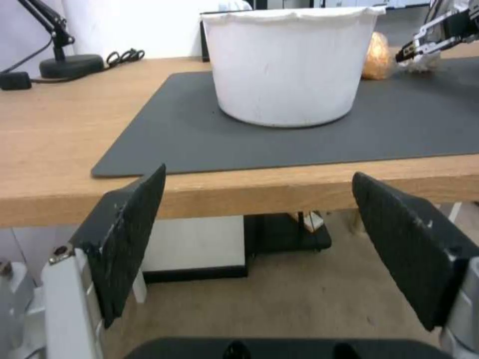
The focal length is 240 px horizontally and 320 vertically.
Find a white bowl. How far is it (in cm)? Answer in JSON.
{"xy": [287, 66], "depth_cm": 26.4}
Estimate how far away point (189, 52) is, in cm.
80.9
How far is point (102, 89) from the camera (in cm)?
51.3
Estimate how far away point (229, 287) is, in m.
1.130
